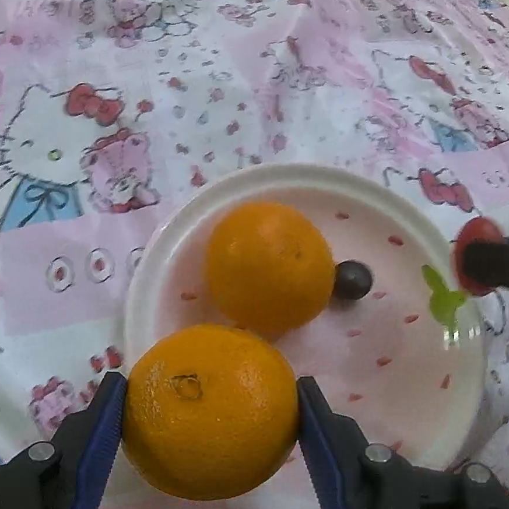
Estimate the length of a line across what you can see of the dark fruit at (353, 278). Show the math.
Physical size ≈ 2.3 cm
Endpoints: (351, 301), (356, 260)
Apparent size = √((356 − 351)² + (301 − 260)²) = 41 px
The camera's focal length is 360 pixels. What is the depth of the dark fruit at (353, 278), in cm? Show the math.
Distance from the camera = focal length × physical size / apparent size = 360 × 2.3 / 41 = 20.2 cm
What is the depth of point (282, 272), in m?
0.154
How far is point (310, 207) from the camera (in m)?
0.208
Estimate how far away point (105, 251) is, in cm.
18.8
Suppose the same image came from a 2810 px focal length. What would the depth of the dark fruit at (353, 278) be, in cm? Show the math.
Distance from the camera = focal length × physical size / apparent size = 2810 × 2.3 / 41 = 157.6 cm
